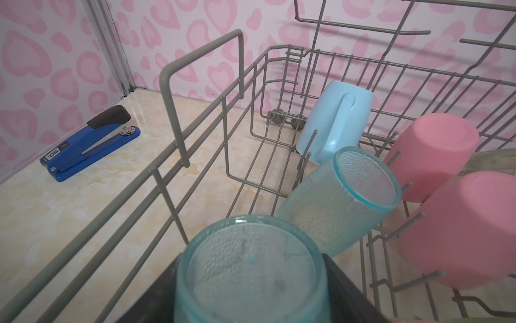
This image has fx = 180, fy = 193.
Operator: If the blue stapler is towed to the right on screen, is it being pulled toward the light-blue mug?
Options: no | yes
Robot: yes
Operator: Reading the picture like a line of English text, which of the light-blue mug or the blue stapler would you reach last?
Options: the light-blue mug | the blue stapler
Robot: the light-blue mug
